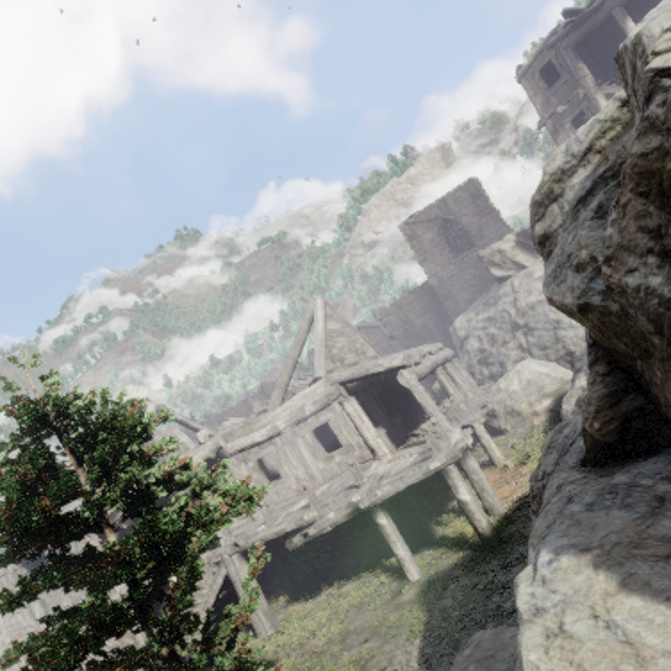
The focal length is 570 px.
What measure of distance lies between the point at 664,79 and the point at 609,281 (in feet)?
5.07

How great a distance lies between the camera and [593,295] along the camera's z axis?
17.1ft

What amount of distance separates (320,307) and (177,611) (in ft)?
49.4

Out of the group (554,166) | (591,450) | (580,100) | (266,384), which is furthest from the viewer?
(266,384)

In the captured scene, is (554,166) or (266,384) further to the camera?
(266,384)

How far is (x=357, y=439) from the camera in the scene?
699 inches

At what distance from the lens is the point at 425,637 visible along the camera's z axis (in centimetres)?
1180

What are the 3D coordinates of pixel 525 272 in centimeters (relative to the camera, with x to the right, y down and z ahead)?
(800, -268, 2681)

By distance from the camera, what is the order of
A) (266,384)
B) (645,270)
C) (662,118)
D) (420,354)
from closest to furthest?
(662,118)
(645,270)
(420,354)
(266,384)

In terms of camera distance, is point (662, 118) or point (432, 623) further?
point (432, 623)

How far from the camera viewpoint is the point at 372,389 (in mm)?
21172

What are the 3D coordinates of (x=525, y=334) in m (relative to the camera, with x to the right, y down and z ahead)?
(7.90, 0.05, 26.39)

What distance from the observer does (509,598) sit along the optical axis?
11771mm

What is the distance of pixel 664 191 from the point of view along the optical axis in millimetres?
4027

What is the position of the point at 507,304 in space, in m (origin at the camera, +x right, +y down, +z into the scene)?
(7.46, -1.31, 27.48)

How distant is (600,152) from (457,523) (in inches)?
499

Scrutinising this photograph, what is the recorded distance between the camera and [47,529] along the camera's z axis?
770 cm

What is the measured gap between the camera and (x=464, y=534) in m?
15.7

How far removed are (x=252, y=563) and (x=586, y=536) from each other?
18.5ft

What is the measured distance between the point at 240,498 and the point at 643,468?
5951mm

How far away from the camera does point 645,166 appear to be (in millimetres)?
4003

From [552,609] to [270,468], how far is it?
56.4 ft
